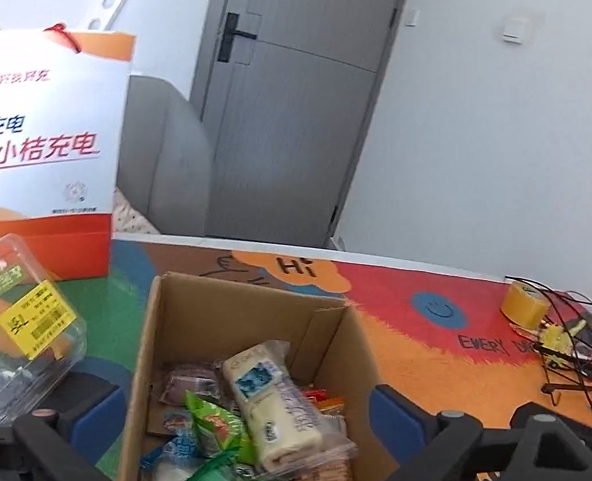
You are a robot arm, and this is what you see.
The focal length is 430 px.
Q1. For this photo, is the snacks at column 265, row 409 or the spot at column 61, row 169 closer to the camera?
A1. Going with the snacks at column 265, row 409.

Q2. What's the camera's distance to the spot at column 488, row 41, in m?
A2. Estimated at 1.274 meters.

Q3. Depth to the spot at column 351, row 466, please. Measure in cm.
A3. 27.9 centimeters, roughly.

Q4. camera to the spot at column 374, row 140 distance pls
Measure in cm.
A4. Looks like 200.6 centimeters.

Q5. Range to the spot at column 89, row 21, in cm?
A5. Looks like 145.7 centimeters.

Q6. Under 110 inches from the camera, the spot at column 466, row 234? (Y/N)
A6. Y

